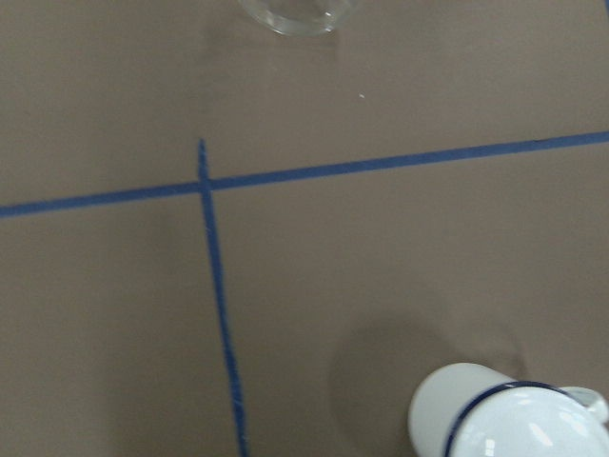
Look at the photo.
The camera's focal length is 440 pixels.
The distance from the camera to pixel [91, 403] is 36.2 centimetres.
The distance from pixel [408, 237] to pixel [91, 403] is 29.8 centimetres.
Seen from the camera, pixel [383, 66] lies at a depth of 39.6 centimetres.
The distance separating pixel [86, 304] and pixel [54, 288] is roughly 2.9 centimetres.
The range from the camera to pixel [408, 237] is 38.3 centimetres.
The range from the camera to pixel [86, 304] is 36.8 centimetres.
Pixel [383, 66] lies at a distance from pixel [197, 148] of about 18.0 centimetres.
